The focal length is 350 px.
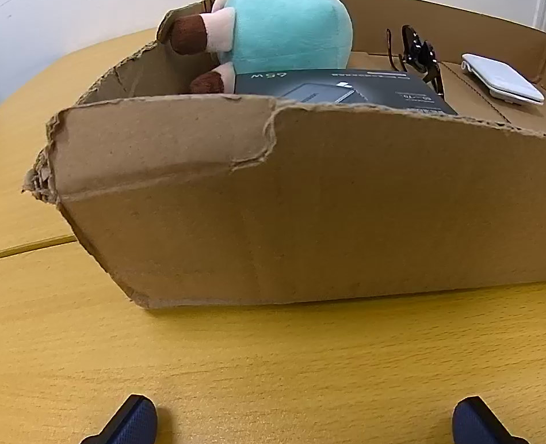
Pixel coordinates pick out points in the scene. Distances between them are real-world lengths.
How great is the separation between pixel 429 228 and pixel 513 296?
0.07m

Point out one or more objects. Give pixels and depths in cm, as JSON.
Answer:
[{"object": "yellow wooden table", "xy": [254, 360], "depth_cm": 11.7}, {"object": "teal plush toy", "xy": [288, 26], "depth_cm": 20.5}, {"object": "black carton", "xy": [346, 87], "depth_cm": 16.7}, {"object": "torn cardboard box", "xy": [369, 222], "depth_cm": 9.6}]

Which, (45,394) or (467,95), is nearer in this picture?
(45,394)

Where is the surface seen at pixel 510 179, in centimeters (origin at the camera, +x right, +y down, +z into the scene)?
(6.5, -1.5, 8.2)

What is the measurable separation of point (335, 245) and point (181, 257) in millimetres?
47

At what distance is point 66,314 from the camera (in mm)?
139

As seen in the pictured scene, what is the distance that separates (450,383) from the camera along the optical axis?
103 mm

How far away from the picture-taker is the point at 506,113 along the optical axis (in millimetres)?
268

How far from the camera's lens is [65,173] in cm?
8.1

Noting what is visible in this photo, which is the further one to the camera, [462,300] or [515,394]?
[462,300]

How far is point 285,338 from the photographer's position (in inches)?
4.84

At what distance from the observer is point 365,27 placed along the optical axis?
14.19 inches

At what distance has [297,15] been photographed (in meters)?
0.20

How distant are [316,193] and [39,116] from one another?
0.43 meters

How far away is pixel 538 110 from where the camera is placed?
287 millimetres

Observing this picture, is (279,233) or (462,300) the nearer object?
(279,233)

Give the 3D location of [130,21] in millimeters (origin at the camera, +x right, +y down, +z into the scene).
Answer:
(-362, -526, 746)

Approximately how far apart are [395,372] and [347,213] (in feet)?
0.20
